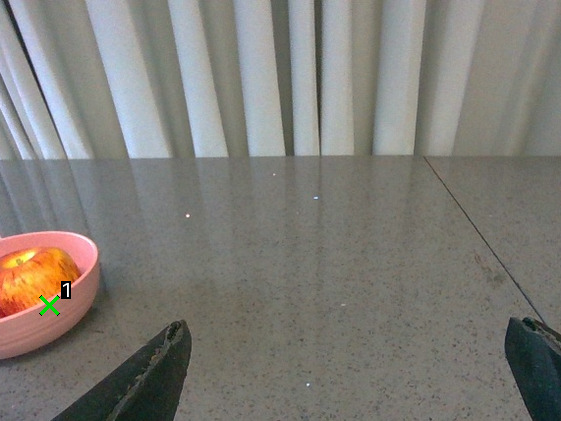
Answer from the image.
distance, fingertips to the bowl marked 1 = 26.5 cm
